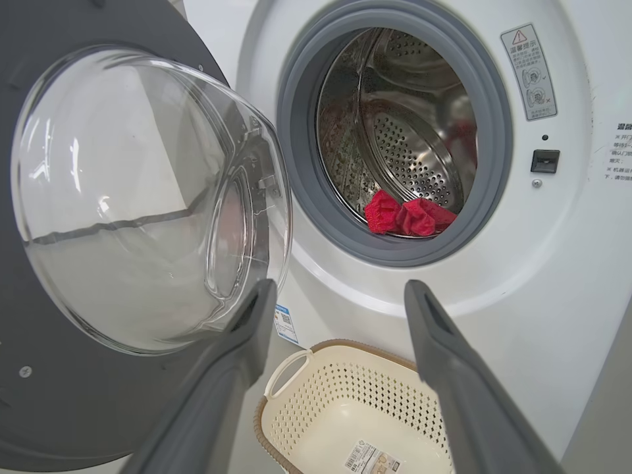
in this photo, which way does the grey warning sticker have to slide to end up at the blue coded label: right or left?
left
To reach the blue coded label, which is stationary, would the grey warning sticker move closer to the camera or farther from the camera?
farther
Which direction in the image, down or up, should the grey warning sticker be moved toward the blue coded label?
down
